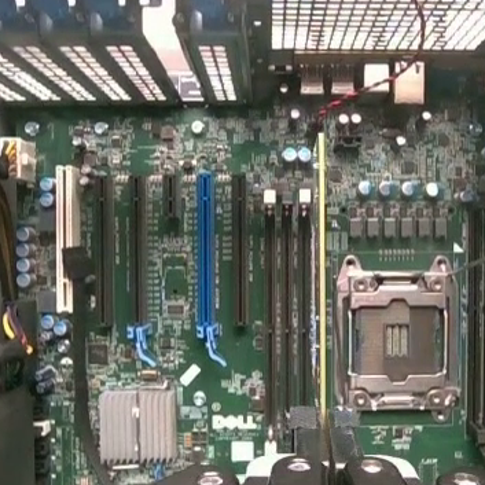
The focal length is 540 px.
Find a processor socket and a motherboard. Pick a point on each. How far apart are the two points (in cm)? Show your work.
Processor socket: at (396, 322), depth ≈ 32.9 cm
Motherboard: at (290, 260), depth ≈ 32.8 cm
Difference in the image plane ≈ 7.4 cm
Depth difference = 32.9 − 32.8 = 0.1 cm
Distance = √(difference in the image plane² + depth difference²) = √(7.4² + 0.1²) = 7.4 cm
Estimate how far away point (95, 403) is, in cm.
32.8
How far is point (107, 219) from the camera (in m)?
0.321
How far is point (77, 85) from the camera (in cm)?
28.8
